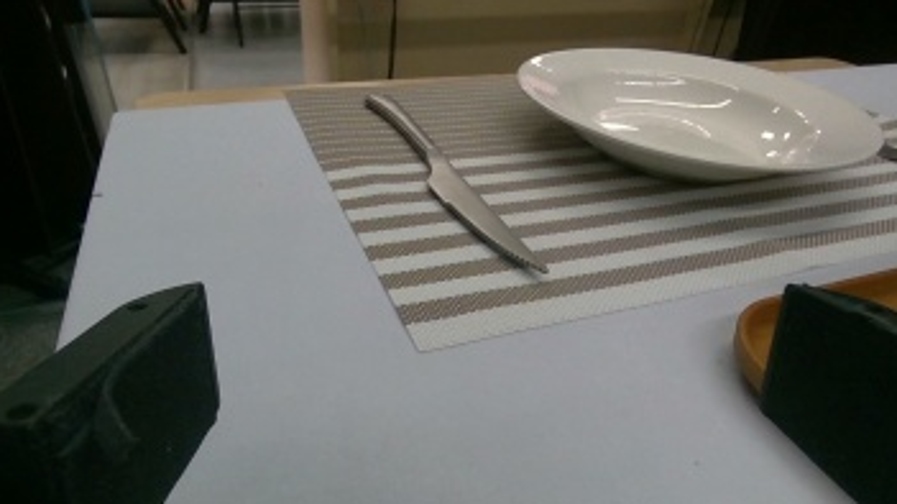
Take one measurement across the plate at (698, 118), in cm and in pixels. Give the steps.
True span ≈ 19.4 cm
Edge pixels: (527, 94), (881, 145)
Span in the image = √((881 − 527)² + (145 − 94)²) = 358 px
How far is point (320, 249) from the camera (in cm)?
24.9
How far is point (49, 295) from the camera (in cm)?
118.3
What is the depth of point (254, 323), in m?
0.207
